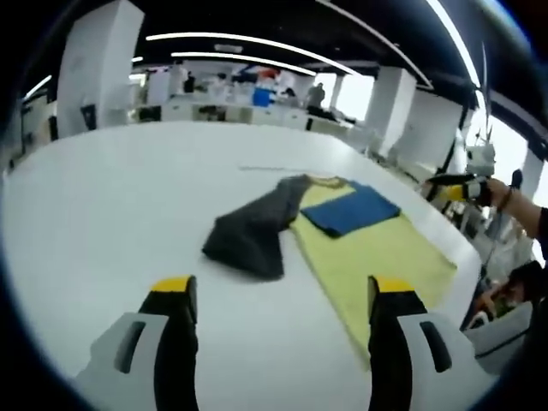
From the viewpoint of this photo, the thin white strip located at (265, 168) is forty-nine centimetres away.
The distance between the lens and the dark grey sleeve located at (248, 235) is twenty-five centimetres.
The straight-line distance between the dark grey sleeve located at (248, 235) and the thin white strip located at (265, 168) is twenty-eight centimetres.
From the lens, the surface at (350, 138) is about two hundred forty centimetres away.
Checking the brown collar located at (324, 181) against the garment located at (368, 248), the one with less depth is the garment.
